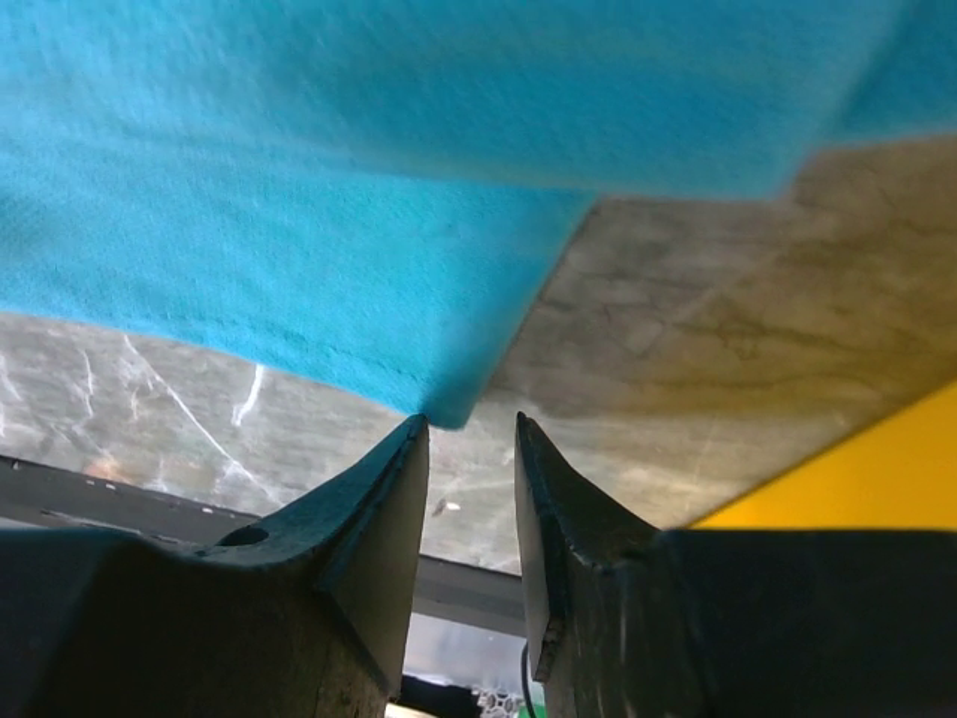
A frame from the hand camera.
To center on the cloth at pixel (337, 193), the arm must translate left.
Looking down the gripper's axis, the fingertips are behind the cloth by 0.8 centimeters.
